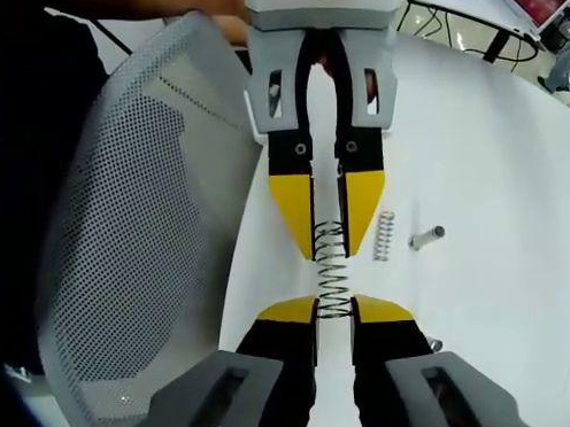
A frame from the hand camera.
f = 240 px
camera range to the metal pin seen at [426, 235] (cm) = 19.4
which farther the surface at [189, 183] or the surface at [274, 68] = surface at [189, 183]
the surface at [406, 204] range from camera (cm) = 24.8
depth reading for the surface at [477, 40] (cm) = 122.6
